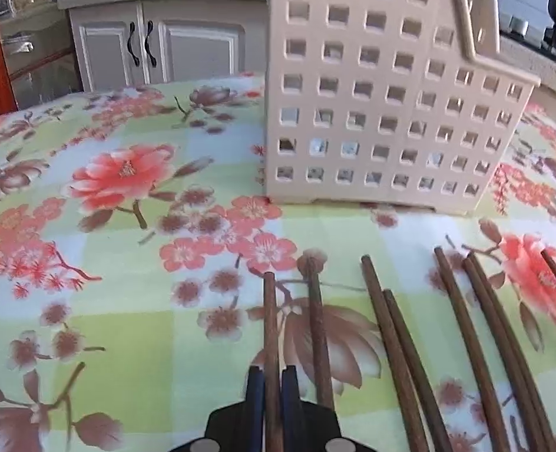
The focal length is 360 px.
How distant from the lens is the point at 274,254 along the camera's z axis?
0.596 feet

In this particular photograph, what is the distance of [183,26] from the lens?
704 millimetres

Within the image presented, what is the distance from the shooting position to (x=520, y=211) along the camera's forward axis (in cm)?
23.3

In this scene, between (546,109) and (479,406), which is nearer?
(479,406)

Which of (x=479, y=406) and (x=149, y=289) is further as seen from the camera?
(x=149, y=289)

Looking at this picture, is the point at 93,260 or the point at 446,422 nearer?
the point at 446,422

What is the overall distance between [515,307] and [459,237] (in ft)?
0.182

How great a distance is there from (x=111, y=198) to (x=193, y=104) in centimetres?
13.9

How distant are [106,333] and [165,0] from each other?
793mm

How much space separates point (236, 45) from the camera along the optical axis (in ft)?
2.197

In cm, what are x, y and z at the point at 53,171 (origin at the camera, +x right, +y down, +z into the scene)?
(-16.6, -4.7, 23.3)

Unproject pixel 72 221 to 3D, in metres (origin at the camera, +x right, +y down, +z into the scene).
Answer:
(-0.122, -0.007, 0.194)

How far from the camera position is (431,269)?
18.2cm

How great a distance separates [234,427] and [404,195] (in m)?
0.165

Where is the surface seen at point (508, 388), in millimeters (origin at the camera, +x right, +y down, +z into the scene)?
(108, 70, 131)

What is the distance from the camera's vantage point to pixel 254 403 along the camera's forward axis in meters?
0.091

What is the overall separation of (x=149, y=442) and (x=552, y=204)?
33.5 centimetres

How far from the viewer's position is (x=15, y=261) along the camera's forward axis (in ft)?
0.557

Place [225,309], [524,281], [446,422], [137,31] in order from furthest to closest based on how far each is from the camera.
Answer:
[137,31]
[524,281]
[225,309]
[446,422]

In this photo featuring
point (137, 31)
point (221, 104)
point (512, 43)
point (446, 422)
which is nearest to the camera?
point (446, 422)

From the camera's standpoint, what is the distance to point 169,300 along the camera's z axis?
0.517 ft

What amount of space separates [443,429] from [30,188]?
11.32 inches

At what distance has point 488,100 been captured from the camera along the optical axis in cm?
15.7
